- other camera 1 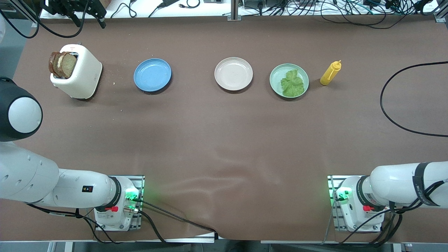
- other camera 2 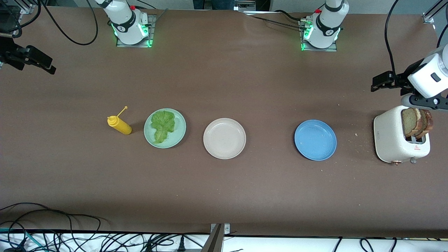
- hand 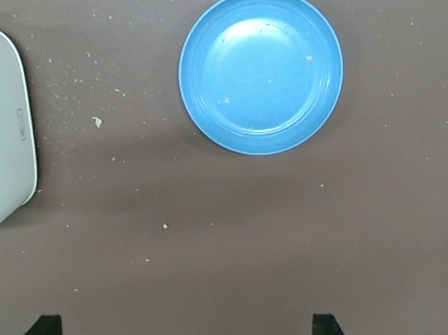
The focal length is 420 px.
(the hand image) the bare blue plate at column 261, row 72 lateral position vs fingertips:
67 millimetres right
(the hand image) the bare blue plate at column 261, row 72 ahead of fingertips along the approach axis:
377 millimetres
